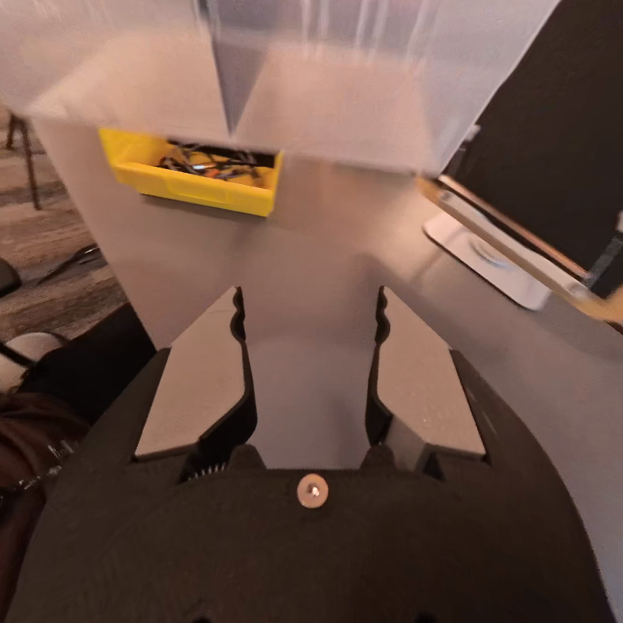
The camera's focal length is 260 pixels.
The photo places the spot at pixel x=309, y=91 at a depth of 13.5 cm.
The photo places the spot at pixel x=57, y=63 at a depth of 13.3 cm.
The photo places the spot at pixel x=238, y=52 at a depth of 12.2 cm.
The photo places the spot at pixel x=133, y=391 at a depth of 7.4 cm.
The photo places the spot at pixel x=192, y=264 at a depth of 33.0 cm.
The photo places the spot at pixel x=93, y=60 at a depth of 12.9 cm.
